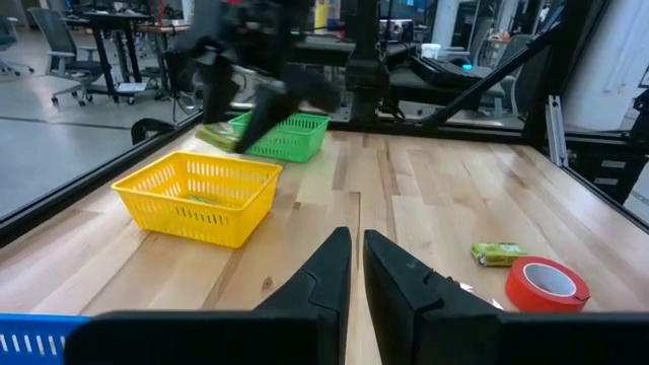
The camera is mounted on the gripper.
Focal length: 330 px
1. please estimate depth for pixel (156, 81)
Its depth is about 133.2 in.
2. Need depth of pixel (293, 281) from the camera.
That's 2.7 in.
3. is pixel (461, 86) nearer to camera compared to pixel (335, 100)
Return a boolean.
False
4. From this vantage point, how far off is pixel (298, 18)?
I'd say 12.7 in.
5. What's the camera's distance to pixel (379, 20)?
The depth is 24.2 in.
